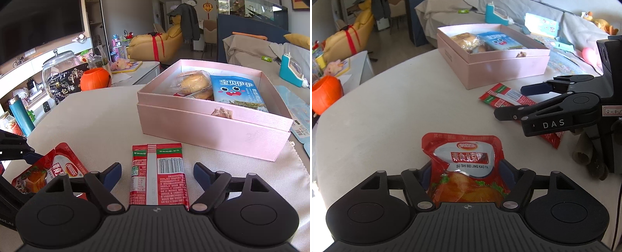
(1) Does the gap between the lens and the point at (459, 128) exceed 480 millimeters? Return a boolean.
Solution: False
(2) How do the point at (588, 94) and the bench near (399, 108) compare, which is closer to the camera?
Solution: The point at (588, 94).
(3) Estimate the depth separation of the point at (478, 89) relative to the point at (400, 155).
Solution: 77 millimeters.
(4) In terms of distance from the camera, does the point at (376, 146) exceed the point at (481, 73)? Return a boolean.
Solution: False
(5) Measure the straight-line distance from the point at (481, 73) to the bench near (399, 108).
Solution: 146 millimeters.
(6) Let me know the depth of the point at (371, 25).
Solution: 1058 millimeters.
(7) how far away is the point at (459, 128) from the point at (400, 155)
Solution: 85 millimeters.
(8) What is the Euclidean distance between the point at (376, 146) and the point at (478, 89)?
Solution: 188 millimeters.
